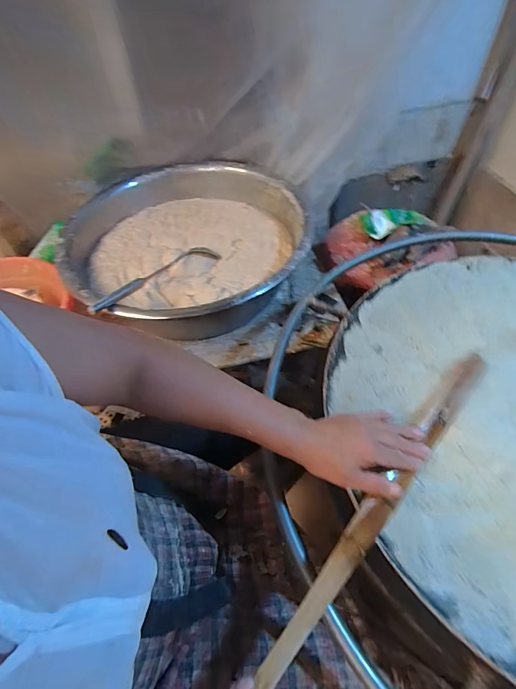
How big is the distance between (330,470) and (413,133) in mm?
1131

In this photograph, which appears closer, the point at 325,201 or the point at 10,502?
the point at 10,502

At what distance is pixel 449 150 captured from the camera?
1185 mm

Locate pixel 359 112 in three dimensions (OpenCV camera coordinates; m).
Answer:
(0.264, -0.604, 0.953)

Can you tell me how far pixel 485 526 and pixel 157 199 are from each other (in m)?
1.074

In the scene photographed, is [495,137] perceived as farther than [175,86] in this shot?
Yes

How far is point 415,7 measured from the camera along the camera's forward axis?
81.7 centimetres

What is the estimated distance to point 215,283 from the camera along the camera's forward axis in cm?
84.8

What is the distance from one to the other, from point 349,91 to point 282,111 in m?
0.174

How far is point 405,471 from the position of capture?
42.8 cm

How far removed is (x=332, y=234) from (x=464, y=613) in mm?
861

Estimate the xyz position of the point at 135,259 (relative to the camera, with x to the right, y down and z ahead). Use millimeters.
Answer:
(-313, -218, 935)

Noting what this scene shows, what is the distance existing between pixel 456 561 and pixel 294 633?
0.188 meters

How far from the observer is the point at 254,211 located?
1044 millimetres

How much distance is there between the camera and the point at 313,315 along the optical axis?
2.941 feet

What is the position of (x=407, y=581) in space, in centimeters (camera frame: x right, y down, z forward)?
(15.9, 25.1, 38.7)

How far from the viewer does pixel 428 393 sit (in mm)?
507

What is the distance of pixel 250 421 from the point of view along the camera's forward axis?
1.319 ft

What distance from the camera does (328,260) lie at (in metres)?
0.973

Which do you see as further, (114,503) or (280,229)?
(280,229)

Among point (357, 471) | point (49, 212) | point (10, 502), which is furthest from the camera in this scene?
point (49, 212)

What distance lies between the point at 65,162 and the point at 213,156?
40.4 centimetres

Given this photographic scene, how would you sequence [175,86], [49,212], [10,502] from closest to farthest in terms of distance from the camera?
[10,502], [175,86], [49,212]
